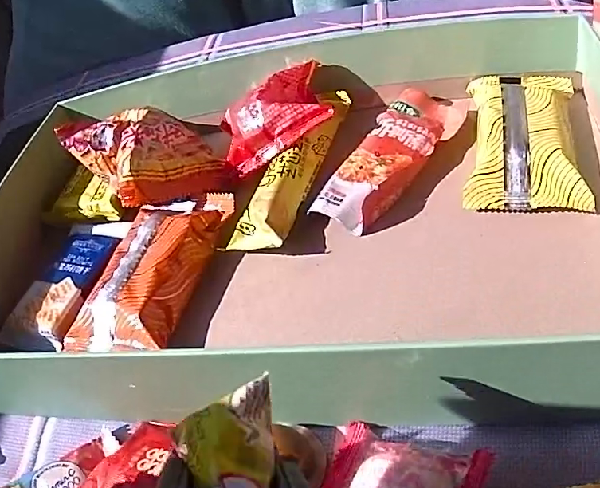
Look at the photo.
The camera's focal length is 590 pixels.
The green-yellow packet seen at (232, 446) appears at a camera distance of 0.122 m.
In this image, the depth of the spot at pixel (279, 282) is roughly 0.304 m.
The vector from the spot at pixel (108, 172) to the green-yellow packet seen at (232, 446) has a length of 0.274 m.
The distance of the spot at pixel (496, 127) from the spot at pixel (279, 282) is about 0.147 m.
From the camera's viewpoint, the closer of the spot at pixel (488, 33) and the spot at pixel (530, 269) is the spot at pixel (530, 269).
